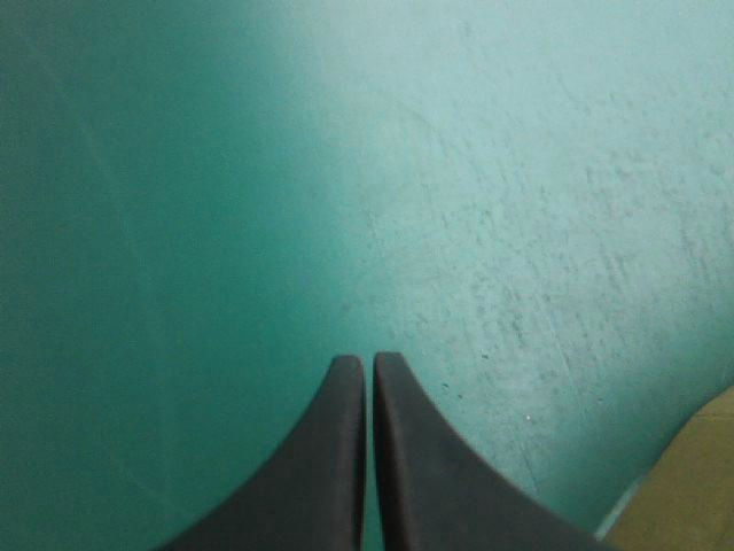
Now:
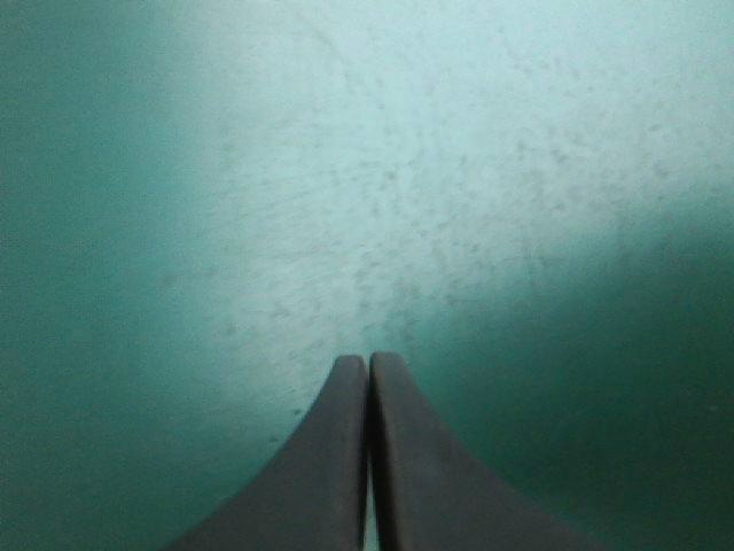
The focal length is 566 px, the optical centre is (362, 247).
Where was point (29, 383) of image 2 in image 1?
[273, 384]
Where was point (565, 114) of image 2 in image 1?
[624, 137]
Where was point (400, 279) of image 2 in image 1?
[504, 288]
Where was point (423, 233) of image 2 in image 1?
[517, 251]
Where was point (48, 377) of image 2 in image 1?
[283, 379]
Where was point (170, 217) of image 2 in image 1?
[338, 266]
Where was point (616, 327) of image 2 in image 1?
[686, 303]
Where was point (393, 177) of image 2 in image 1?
[489, 213]
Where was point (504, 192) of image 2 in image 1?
[578, 209]
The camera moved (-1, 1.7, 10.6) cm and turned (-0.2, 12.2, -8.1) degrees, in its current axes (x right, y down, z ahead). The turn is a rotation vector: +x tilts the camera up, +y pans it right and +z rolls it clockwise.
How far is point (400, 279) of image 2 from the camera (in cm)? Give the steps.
In image 1: (504, 288)
Lens distortion: small
Without the rotation = (504, 288) rotated by (0.2, -12.2, 8.1) degrees = (374, 296)
Parallax in x = 374 - 400 = -26 px
Pixels from centre = 374 - 362 = 12 px
Depth = (focal length × move right - pixels from centre × move ahead) / parallax = (566 × (-1) - 12 × 10.6) / (-26) = (-566 - 127.2) / (-26) = -693.2 / (-26) = 26.7 cm
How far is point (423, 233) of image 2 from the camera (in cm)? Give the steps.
In image 1: (517, 251)
Lens distortion: small
Without the rotation = (517, 251) rotated by (0.2, -12.2, 8.1) degrees = (391, 262)
Parallax in x = 391 - 423 = -32 px
Pixels from centre = 391 - 362 = 29 px
Depth = (focal length × move right - pixels from centre × move ahead) / parallax = (566 × (-1) - 29 × 10.6) / (-32) = (-566 - 307.4) / (-32) = -873.4 / (-32) = 27.3 cm
